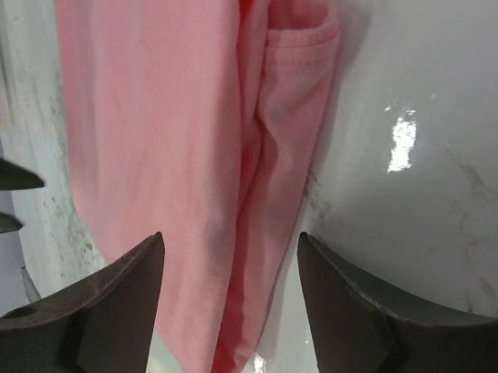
Determine if the end effector, advanced 3 inches along its pointing direction, would still be short of the pink cloth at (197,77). Yes or no?
No.

Determine whether the pink cloth is positioned to the right of the gripper in the frame. Yes or no?
No.

